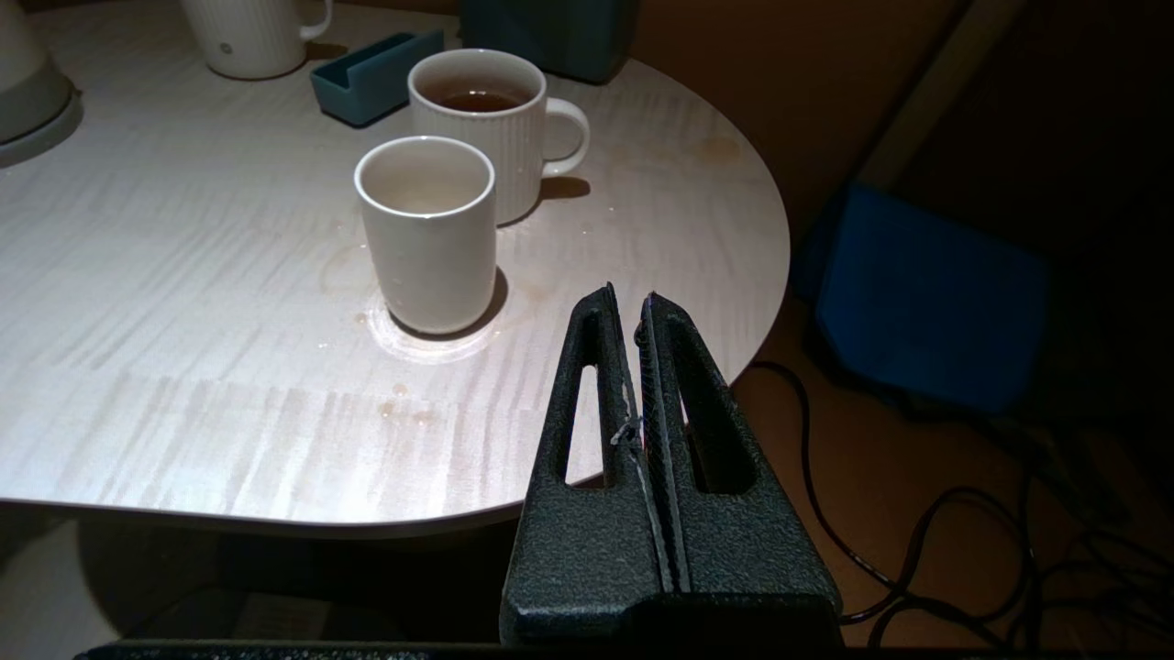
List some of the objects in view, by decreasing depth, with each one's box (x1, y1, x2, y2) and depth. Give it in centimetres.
1. blue box: [792, 185, 1051, 414], 76.3 cm
2. black cable: [749, 361, 1174, 652], 62.1 cm
3. blue box: [311, 30, 444, 126], 49.0 cm
4. white ribbed mug: [408, 49, 590, 226], 38.6 cm
5. white handleless cup: [354, 136, 496, 335], 35.8 cm

